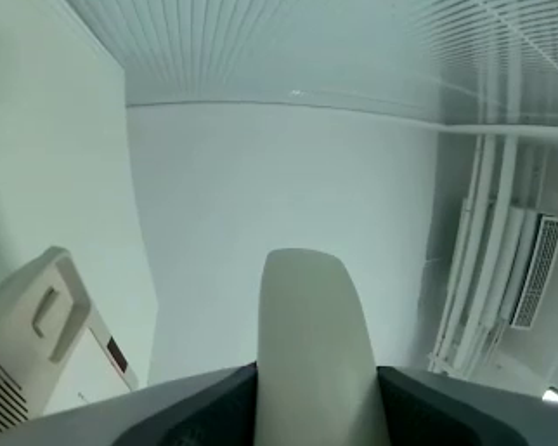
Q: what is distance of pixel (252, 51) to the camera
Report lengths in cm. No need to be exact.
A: 57 centimetres
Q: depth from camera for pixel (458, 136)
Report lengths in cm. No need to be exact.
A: 166 centimetres
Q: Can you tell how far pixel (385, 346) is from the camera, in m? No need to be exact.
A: 1.98 metres
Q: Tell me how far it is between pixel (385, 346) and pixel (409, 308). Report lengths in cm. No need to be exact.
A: 40 centimetres
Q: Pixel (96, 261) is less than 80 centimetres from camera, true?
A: Yes
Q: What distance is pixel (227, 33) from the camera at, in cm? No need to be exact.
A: 48 centimetres
